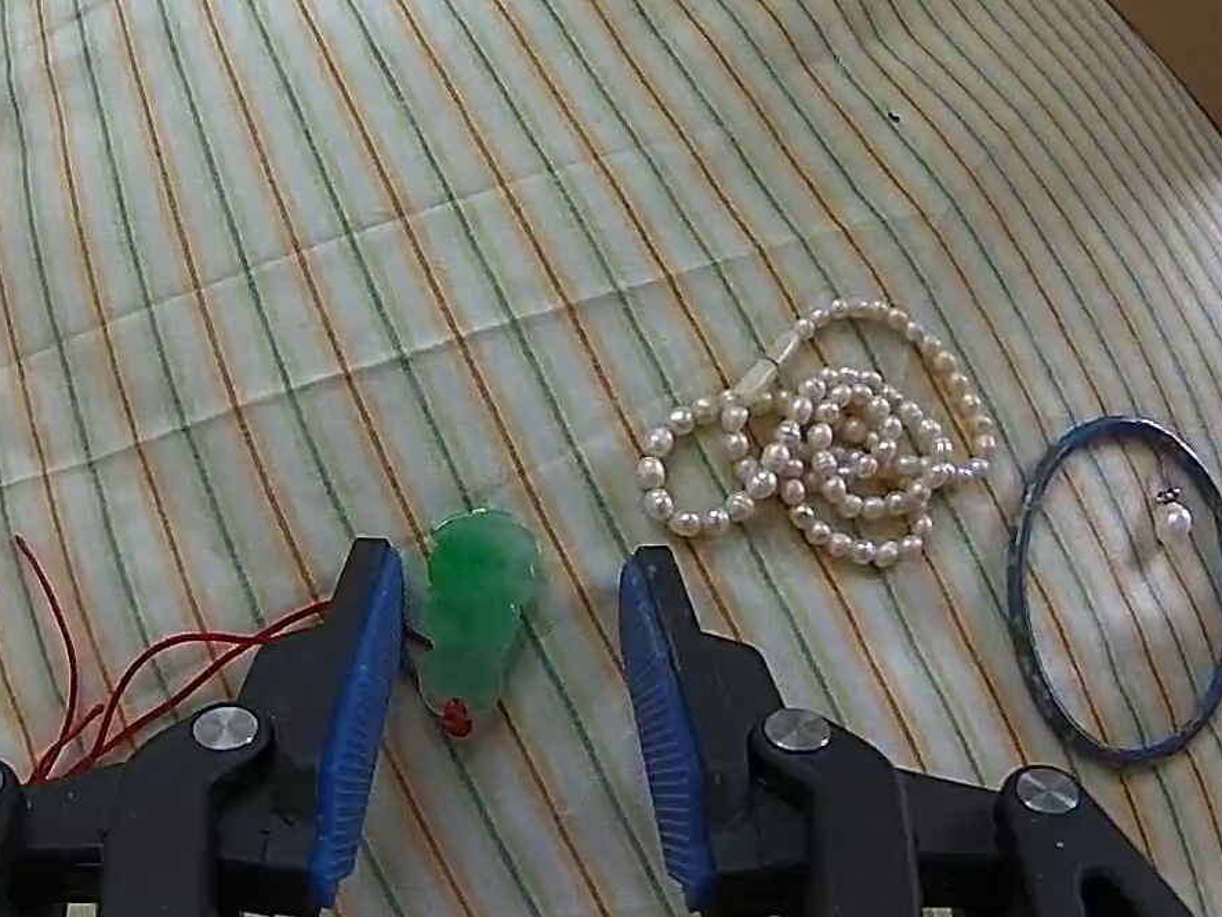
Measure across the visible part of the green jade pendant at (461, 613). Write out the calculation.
Actual size ≈ 3.2 cm
Endpoints: (429, 711), (496, 510)
Size in the image = √((496 - 429)² + (711 - 510)²) = 212 px
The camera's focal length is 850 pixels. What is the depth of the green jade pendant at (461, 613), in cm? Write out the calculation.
Depth = focal length × actual size / size in the image = 850 × 3.2 / 212 = 12.8 cm
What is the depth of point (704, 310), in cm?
14.3
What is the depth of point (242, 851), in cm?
6.4
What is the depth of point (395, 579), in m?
0.114
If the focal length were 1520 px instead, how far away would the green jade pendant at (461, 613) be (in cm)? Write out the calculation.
Depth = focal length × actual size / size in the image = 1520 × 3.2 / 212 = 22.9 cm
